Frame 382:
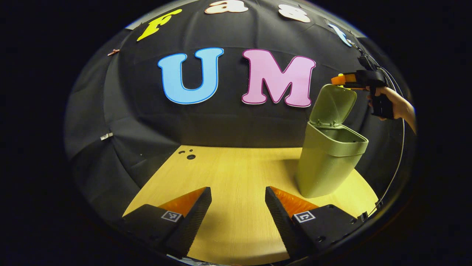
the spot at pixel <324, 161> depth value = 10.6 in
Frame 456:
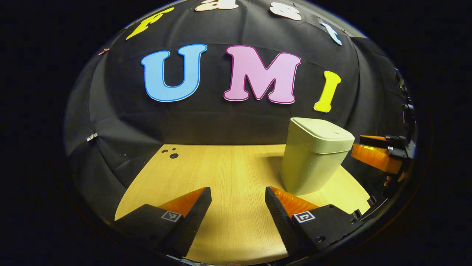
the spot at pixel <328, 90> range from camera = 17.5 in
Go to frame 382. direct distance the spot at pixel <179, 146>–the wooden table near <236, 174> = 18.4 in
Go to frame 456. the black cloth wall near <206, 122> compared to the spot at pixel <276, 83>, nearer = The spot at pixel <276, 83>
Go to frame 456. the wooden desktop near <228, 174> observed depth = 19.9 in
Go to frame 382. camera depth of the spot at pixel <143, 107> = 19.7 in
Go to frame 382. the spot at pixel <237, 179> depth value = 19.1 in
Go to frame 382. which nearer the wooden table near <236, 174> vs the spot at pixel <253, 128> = The wooden table near <236, 174>
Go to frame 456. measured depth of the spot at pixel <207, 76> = 16.7 in
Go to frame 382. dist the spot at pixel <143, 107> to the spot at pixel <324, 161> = 33.9 in
